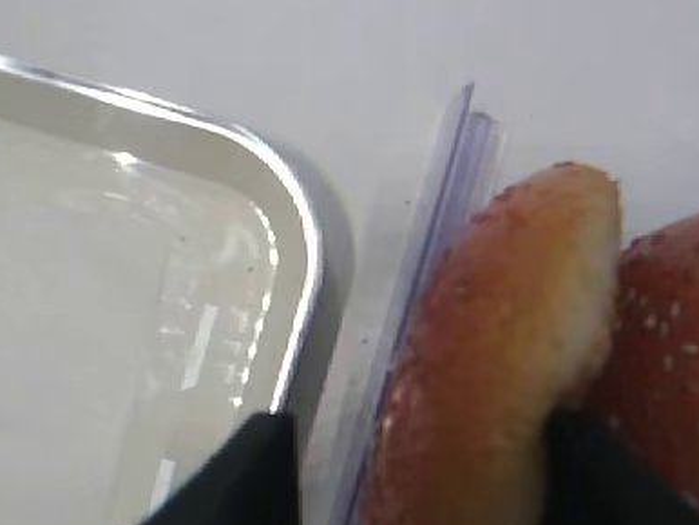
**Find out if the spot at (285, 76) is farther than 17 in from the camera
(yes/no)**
No.

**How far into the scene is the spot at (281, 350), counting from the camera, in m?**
0.199 m.

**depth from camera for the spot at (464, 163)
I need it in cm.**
20.6 cm.

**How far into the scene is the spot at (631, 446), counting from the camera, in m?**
0.131 m.

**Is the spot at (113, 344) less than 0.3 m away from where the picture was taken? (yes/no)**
Yes.

